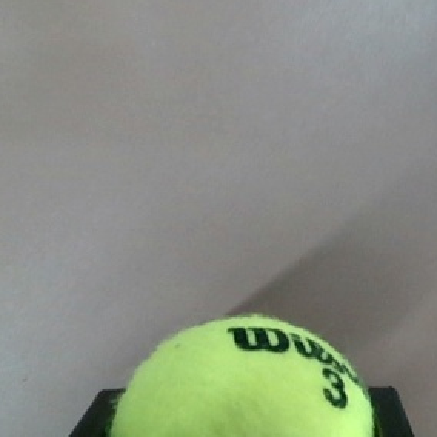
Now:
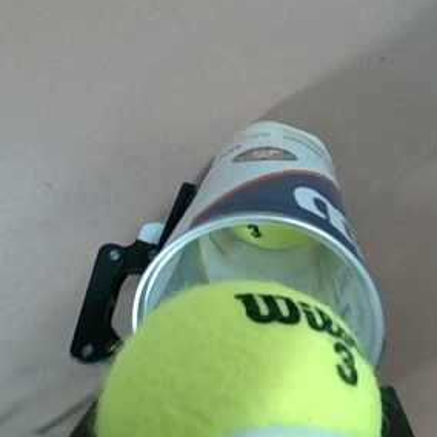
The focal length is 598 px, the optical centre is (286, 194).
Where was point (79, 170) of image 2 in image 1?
[50, 365]
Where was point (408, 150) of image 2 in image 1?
[331, 334]
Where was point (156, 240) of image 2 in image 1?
out of view
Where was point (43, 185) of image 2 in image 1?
[20, 379]
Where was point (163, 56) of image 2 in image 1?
[119, 268]
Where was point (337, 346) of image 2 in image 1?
moved
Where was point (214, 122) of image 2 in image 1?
[164, 319]
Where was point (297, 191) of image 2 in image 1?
hidden
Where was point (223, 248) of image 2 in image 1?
out of view
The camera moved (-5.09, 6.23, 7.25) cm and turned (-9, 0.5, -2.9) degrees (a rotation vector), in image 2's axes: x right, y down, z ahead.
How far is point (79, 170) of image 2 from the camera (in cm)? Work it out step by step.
Same point in image 1: (50, 365)
Lens distortion: small
Corrected for the turn = (50, 365) rotated by (9, -0.5, 2.9) degrees = (45, 256)
Parallax in y = 256 − 170 = 86 px
Pixels from centre = 256 − 194 = 62 px
Depth = (focal length × move down − pixels from centre × move ahead) ÷ parallax = (598 × 6.23 − 62 × 7.25) ÷ 86 = (3725.54 − 449.5) ÷ 86 = 3276.04 ÷ 86 = 38.1 cm
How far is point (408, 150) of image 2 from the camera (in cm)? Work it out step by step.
Same point in image 1: (331, 334)
Lens distortion: small
Corrected for the turn = (331, 334) rotated by (9, -0.5, 2.9) degrees = (320, 240)
Parallax in y = 240 − 150 = 90 px
Pixels from centre = 240 − 194 = 46 px
Depth = (focal length × move down − pixels from centre × move ahead) ÷ parallax = (598 × 6.23 − 46 × 7.25) ÷ 90 = (3725.54 − 333.5) ÷ 90 = 3392.04 ÷ 90 = 37.7 cm
